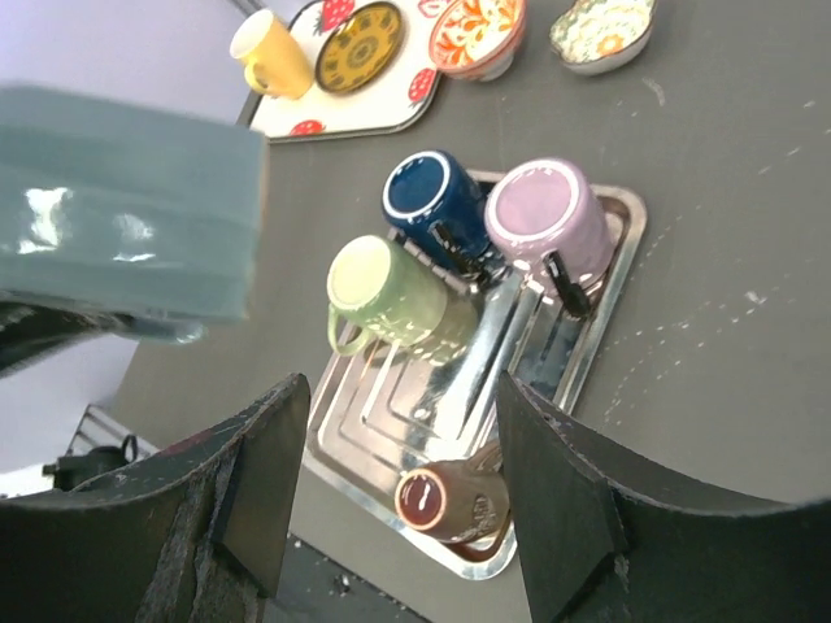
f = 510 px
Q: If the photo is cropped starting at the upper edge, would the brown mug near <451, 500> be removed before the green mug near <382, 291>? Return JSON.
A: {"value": "no"}
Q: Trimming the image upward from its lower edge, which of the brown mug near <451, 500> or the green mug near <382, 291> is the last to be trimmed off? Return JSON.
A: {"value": "the green mug"}
